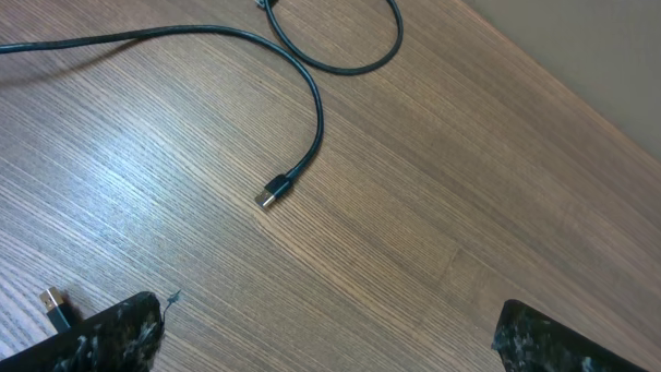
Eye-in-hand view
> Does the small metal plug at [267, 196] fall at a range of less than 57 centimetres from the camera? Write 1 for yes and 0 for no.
1
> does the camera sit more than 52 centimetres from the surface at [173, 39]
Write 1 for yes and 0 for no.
0
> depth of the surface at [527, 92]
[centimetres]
about 42.1 centimetres
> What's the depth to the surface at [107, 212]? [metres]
about 0.256 metres
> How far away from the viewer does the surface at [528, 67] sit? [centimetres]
about 43.7 centimetres
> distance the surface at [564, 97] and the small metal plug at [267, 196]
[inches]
about 15.5 inches
